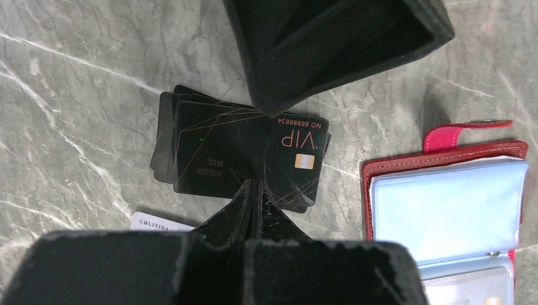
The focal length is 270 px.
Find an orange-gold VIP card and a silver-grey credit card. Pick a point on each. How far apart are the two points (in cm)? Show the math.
Orange-gold VIP card: pixel (238, 145), depth ≈ 15.9 cm
Silver-grey credit card: pixel (479, 287), depth ≈ 18.9 cm
Gap in the image plane ≈ 19.1 cm
Depth gap = 18.9 - 15.9 = 3.0 cm
Straight-line distance = √(gap in the image plane² + depth gap²) = √(19.1² + 3.0²) = 19.3 cm
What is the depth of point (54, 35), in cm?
14.7
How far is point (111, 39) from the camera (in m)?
0.148
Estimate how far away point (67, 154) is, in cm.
16.1
